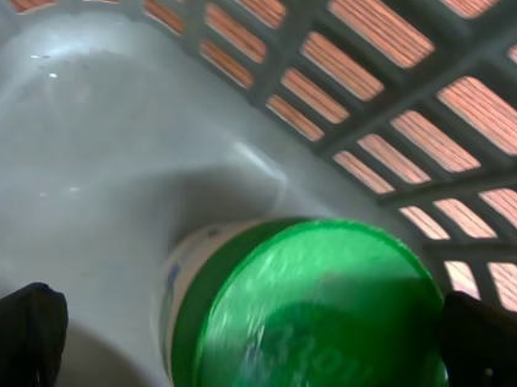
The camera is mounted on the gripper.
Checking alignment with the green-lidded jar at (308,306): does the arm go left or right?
Right
